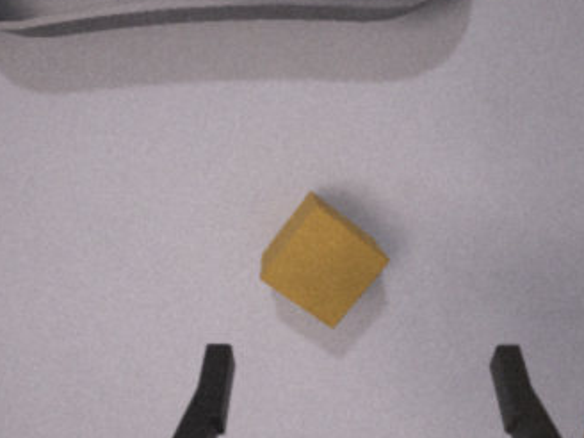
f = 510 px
What's the depth of the surface at (x=20, y=109) in this frame? A rough figure will do.
The depth of the surface at (x=20, y=109) is 253 mm.
From the camera, how far is the surface at (x=348, y=246)? A rough figure will do.
From the viewpoint of this photo, the surface at (x=348, y=246) is 232 mm away.
the cube at (x=321, y=260) further than 500 mm from cam
Answer yes or no.
no
distance camera the surface at (x=218, y=155)
A rough figure will do.
The distance between the lens and the surface at (x=218, y=155) is 264 mm.
what is distance of the surface at (x=558, y=77) to the camera
A rough figure will do.
The surface at (x=558, y=77) appears at a camera distance of 260 mm.
the depth at the surface at (x=134, y=25)? A rough figure will do.
The z-distance from the camera to the surface at (x=134, y=25) is 244 mm.
